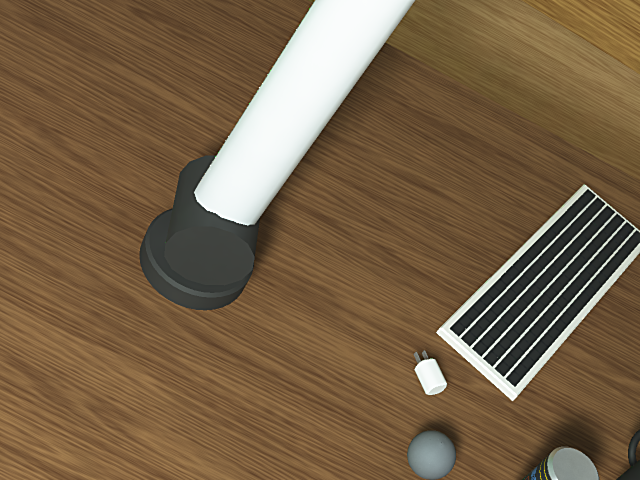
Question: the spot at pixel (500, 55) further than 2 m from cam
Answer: yes

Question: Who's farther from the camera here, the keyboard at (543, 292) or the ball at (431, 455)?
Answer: keyboard

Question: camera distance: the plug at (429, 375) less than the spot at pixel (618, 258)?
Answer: yes

